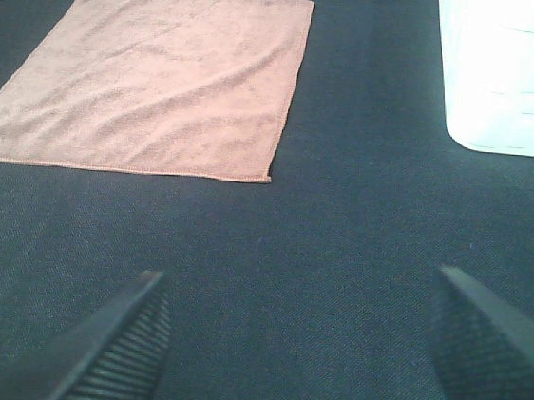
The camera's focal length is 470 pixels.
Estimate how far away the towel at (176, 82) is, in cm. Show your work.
Real size ≈ 32.8 cm
Opposite edges: (17, 70), (292, 92)
Apparent size = √((292 - 17)² + (92 - 70)²) = 276 px
Distance from the camera = focal length × real size / apparent size = 470 × 32.8 / 276 = 55.9 cm
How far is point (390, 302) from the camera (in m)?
0.375
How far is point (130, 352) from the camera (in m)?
0.095
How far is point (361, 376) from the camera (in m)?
0.341
